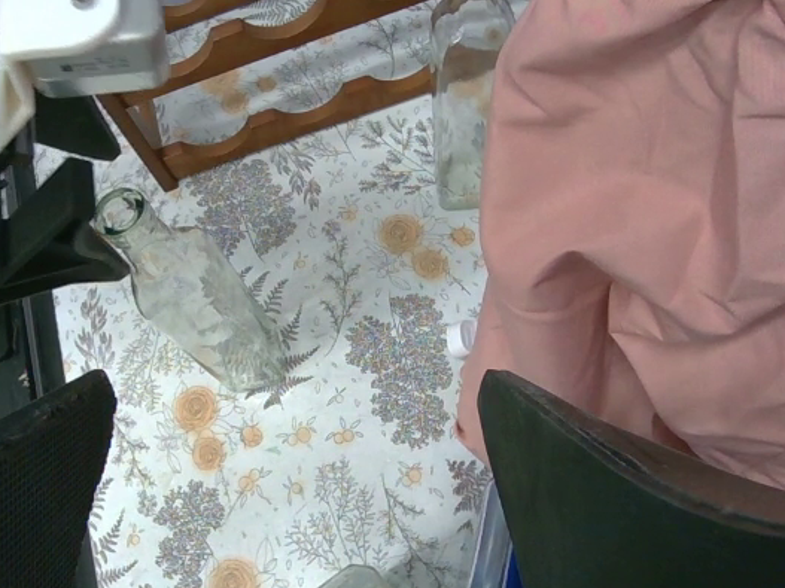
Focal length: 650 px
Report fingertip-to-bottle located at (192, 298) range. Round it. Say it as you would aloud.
twenty-seven centimetres
